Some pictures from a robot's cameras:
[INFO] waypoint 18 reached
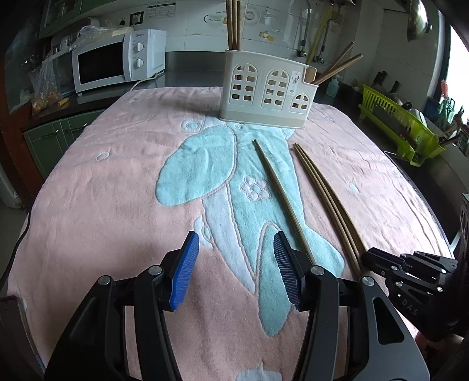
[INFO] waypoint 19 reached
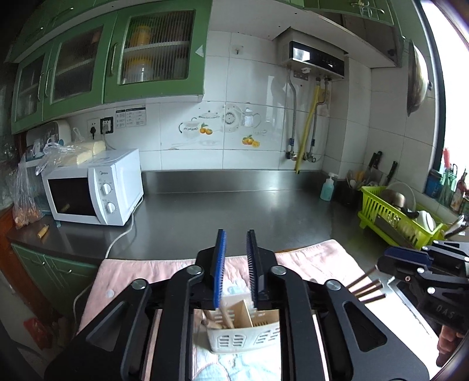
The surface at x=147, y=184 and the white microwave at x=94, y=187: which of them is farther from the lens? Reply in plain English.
Probably the surface at x=147, y=184.
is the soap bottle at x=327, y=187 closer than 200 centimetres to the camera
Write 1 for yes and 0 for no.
1
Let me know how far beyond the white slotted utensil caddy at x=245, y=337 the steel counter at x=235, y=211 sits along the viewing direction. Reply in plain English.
Around 60.1 centimetres deeper.
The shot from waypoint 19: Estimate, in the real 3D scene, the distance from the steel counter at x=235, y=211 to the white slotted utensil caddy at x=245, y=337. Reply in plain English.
Around 61.5 centimetres, point to point.
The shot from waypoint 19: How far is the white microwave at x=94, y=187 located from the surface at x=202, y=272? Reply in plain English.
I get 64.3 centimetres.
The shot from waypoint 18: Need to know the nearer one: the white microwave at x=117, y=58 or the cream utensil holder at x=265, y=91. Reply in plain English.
The cream utensil holder is nearer.
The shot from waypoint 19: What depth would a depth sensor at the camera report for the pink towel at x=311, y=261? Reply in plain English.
The camera is 50.0 centimetres from the pink towel at x=311, y=261.
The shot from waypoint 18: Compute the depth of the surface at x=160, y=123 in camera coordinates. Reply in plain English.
I'd say 30.6 centimetres.
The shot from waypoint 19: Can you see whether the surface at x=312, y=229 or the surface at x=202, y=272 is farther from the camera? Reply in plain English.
The more distant is the surface at x=312, y=229.
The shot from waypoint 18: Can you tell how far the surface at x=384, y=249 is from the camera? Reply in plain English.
I'd estimate 17.5 centimetres.
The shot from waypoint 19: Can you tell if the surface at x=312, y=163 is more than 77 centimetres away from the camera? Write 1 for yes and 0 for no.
1
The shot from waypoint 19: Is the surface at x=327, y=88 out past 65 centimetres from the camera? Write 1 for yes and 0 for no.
1
